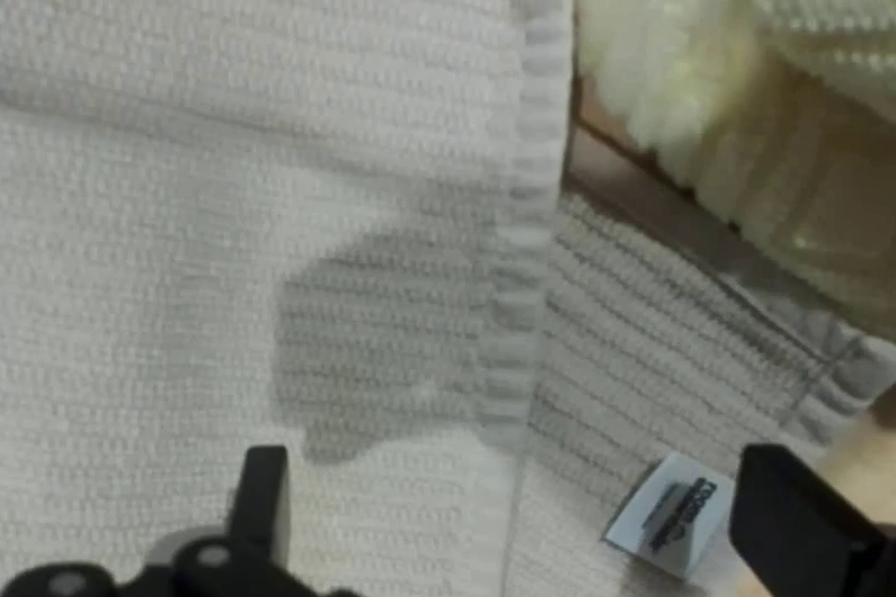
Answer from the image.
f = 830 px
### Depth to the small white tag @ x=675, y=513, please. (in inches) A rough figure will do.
7

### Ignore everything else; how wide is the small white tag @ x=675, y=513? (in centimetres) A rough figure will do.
2

